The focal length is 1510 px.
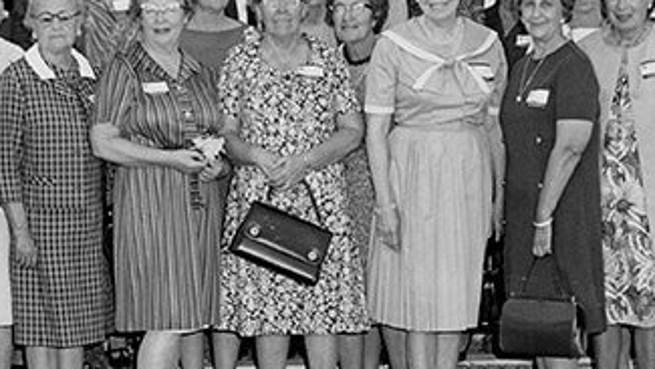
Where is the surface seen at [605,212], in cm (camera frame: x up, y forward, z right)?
(-10, 541, 99)

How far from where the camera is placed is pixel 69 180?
5.32m

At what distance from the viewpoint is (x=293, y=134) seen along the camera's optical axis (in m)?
5.36

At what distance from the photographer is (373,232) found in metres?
5.54

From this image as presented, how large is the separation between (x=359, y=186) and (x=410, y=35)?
62 cm

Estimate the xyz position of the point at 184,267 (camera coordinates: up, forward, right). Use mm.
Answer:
(-288, 5300, -500)

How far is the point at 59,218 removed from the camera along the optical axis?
532 cm

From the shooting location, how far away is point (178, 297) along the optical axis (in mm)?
5289

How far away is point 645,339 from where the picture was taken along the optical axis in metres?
5.53

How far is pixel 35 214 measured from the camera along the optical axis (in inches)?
210

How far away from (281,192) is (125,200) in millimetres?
548

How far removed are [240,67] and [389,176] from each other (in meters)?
0.66

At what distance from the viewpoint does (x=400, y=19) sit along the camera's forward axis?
20.4ft

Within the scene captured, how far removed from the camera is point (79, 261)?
17.6 ft

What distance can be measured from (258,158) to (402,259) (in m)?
0.63

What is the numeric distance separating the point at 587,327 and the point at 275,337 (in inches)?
43.5

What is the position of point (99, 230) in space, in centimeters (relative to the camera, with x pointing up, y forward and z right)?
(-17, 542, -81)

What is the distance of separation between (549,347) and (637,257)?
49 cm
